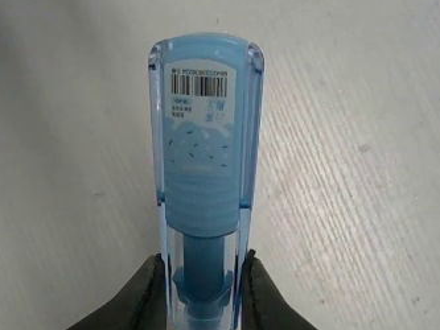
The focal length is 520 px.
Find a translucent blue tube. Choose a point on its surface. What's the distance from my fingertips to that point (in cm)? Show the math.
Where the fingertips would meet: pixel (205, 271), depth ~ 14.9 cm
Translucent blue tube: pixel (203, 160), depth ~ 12.3 cm
Forward = object depth - fingertip depth = 12.3 - 14.9 = -2.6 cm
Right of the fingertips ~ 0.0 cm
Down from the fingertips ~ -2.9 cm
Straight-line distance = sqrt(forward**2 + right**2 + down**2) = sqrt((-2.6)**2 + 0.0**2 + (-2.9)**2) = 3.9 cm
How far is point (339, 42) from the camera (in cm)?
29.5
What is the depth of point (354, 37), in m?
0.295
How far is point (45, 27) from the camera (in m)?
0.296
